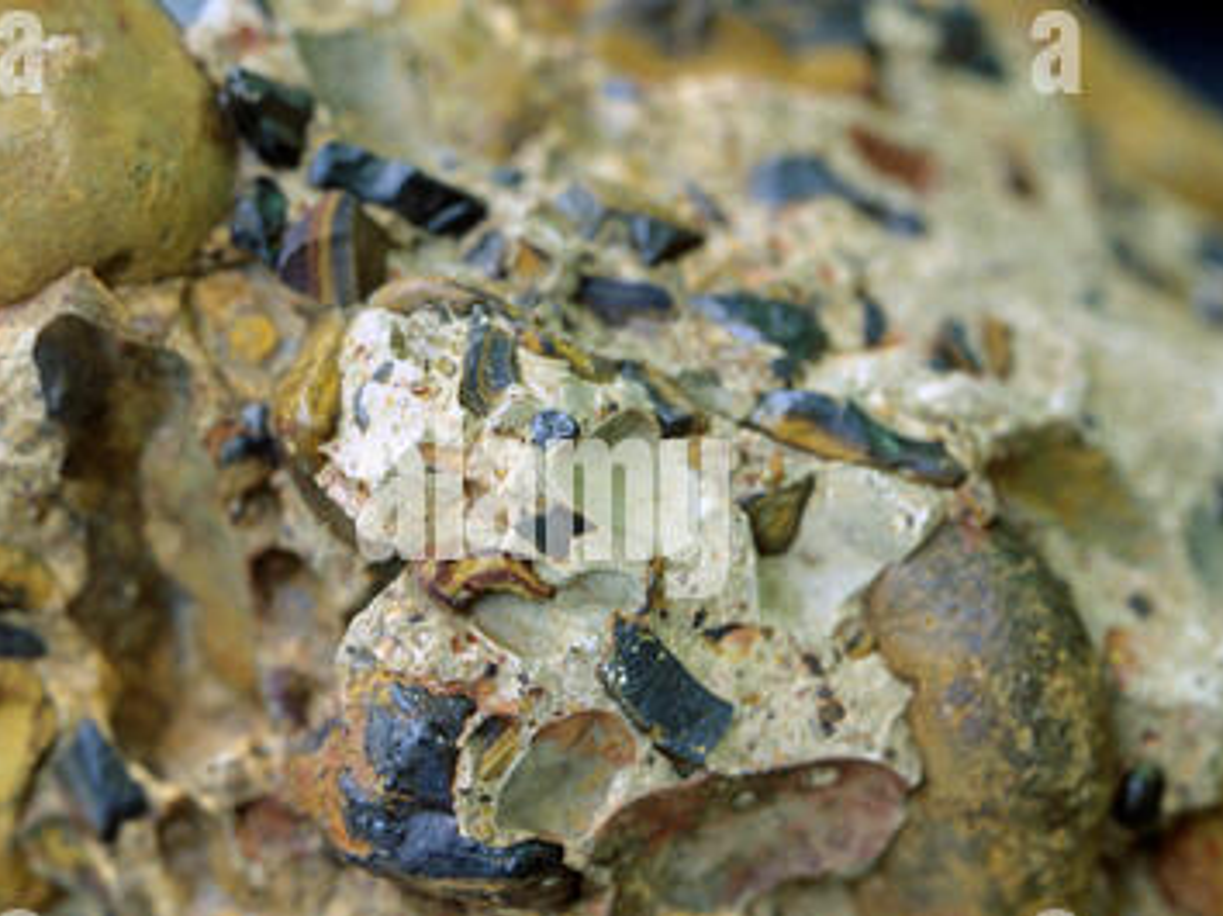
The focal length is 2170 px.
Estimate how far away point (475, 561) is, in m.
0.18
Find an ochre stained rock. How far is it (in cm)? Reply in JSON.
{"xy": [986, 769], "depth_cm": 18.8}
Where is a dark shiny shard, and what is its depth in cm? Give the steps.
Position in the image: (851, 437)
Edges: (758, 406), (965, 475)
Span in pixels = √((965 − 758)² + (475 − 406)²) = 218 px
Physical span ≈ 1.9 cm
Distance = focal length × physical span ÷ span in pixels = 2170 × 1.9 ÷ 218 = 18.9 cm
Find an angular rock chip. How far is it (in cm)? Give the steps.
Position in the image: (416, 800)
Edges: (333, 727), (561, 903)
Span in pixels = √((561 − 333)² + (903 − 727)²) = 288 px
Physical span ≈ 2.4 cm
Distance = focal length × physical span ÷ span in pixels = 2170 × 2.4 ÷ 288 = 18.1 cm
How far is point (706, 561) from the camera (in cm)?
18.3
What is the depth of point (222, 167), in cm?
20.0
